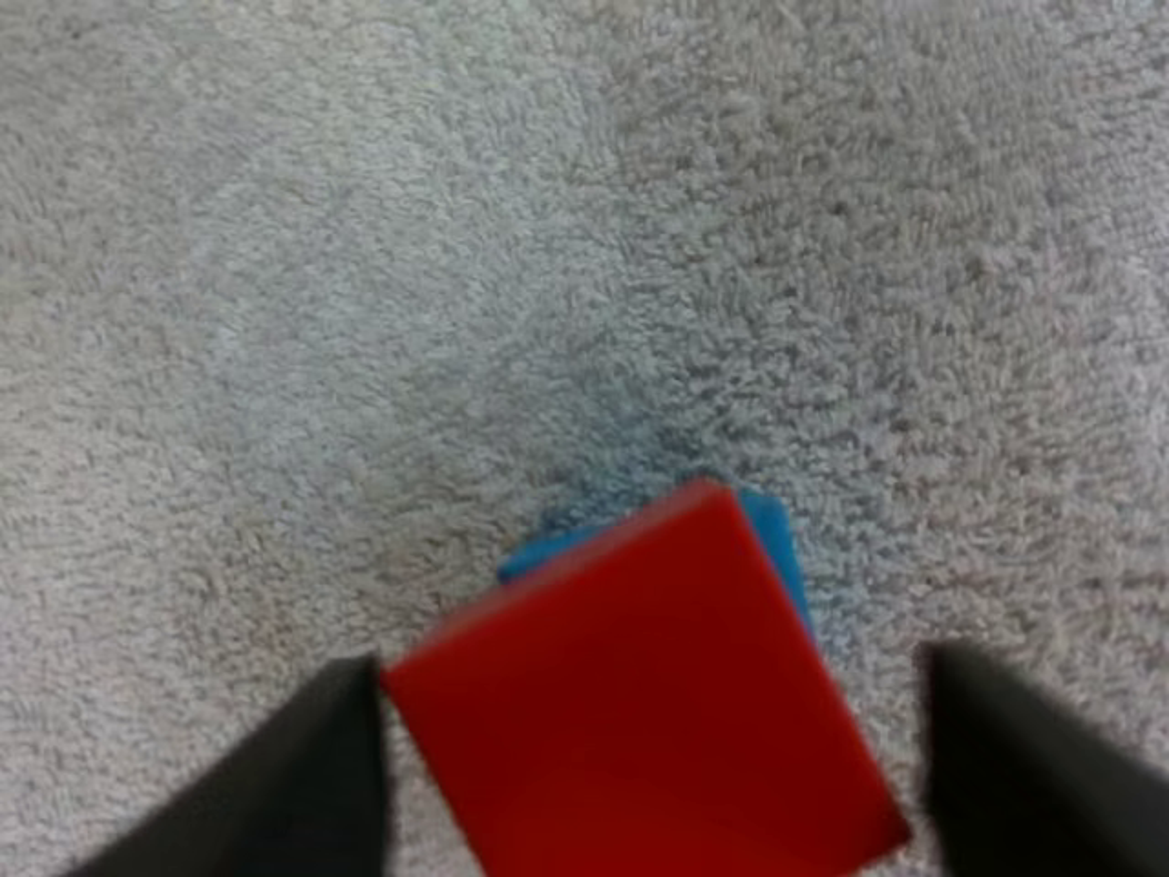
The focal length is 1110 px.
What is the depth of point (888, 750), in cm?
18.9
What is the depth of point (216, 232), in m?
0.18
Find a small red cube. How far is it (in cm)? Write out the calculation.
Location: (631, 713)
Endpoints: (470, 839), (817, 652)
Span in the image = √((817 − 470)² + (839 − 652)²) = 394 px
Real span ≈ 3.8 cm
Depth = focal length × real span / span in the image = 1110 × 3.8 / 394 = 10.7 cm
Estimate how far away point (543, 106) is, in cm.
18.5
